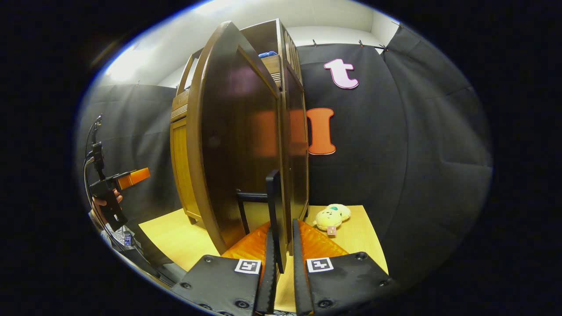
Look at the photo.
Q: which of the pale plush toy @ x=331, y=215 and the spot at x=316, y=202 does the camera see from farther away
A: the spot at x=316, y=202
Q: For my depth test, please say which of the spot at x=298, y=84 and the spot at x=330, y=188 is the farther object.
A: the spot at x=330, y=188
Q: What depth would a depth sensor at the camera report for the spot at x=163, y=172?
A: 40 inches
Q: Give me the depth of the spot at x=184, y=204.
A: 21 inches
